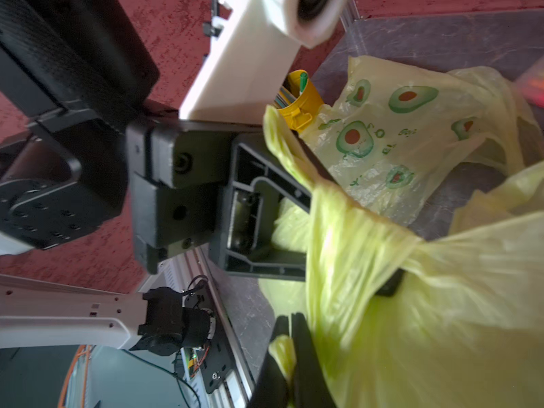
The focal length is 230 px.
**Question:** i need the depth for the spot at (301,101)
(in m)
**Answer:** 0.42 metres

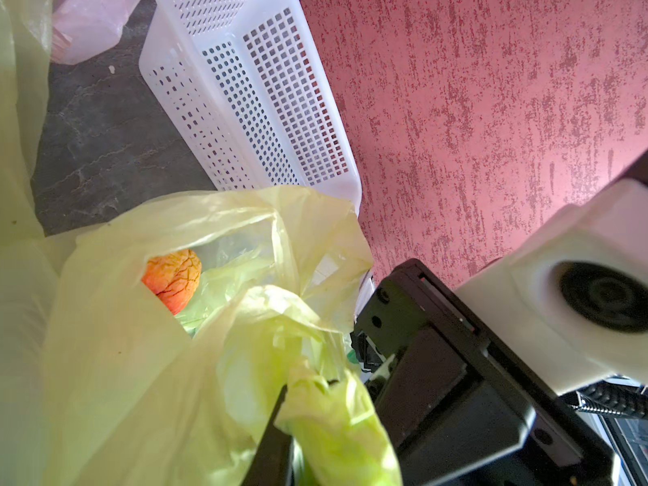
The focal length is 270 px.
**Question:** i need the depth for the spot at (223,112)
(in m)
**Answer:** 0.23 metres

